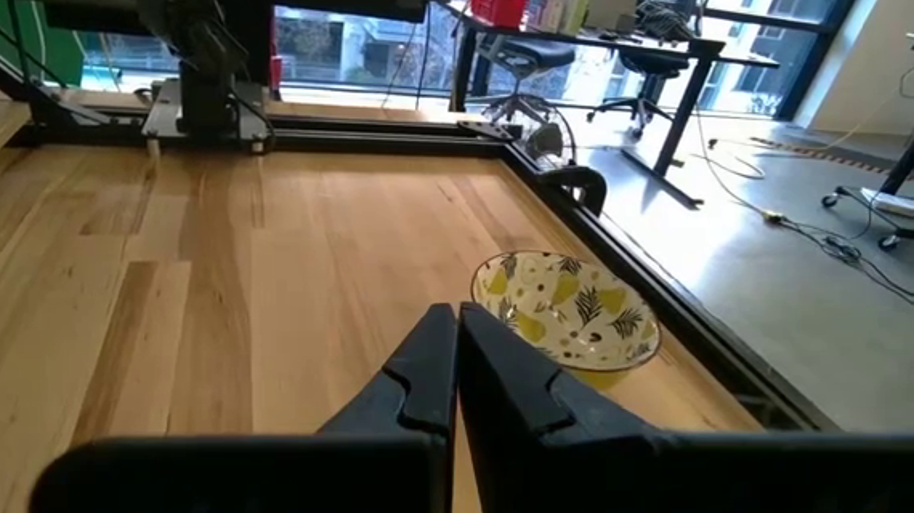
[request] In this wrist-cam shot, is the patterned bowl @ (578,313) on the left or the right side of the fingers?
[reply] right
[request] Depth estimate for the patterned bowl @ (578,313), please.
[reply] 37.7 cm
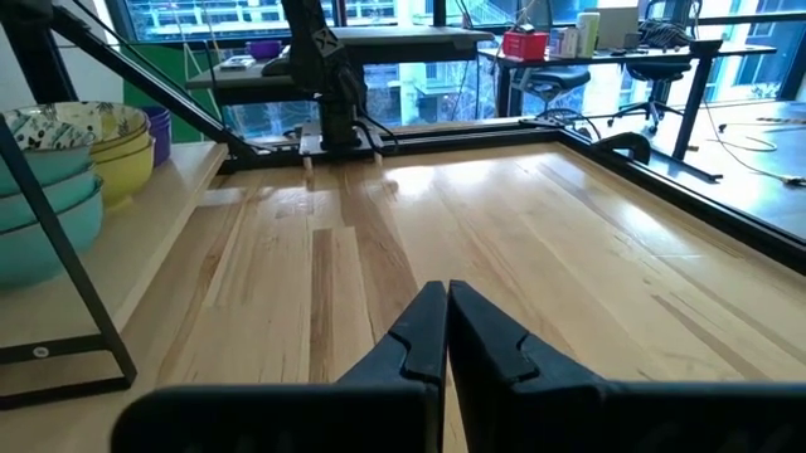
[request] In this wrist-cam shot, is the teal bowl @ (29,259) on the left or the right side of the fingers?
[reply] left
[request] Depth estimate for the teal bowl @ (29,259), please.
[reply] 25.5 cm
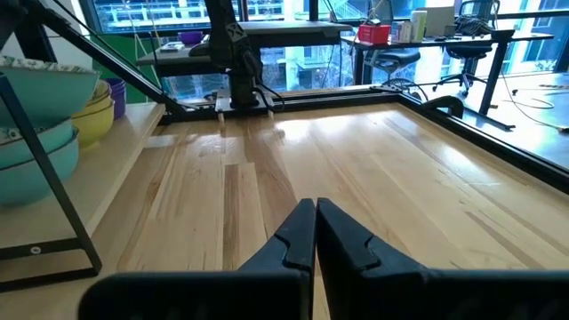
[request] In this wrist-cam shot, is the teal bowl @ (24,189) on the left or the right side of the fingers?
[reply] left
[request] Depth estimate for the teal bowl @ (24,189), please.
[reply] 25.8 cm
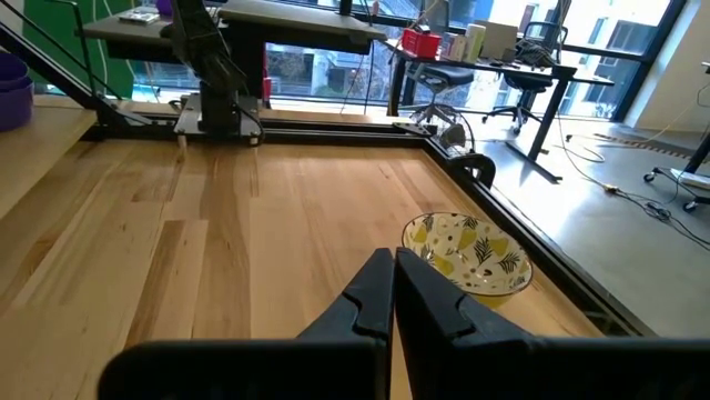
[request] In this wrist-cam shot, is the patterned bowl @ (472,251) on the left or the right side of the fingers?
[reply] right
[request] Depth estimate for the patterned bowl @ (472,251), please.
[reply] 38.1 cm
